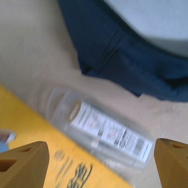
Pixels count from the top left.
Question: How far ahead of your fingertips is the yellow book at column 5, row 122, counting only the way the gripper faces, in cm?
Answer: 3.7cm

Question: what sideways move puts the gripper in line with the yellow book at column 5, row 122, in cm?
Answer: 7.9cm to the left

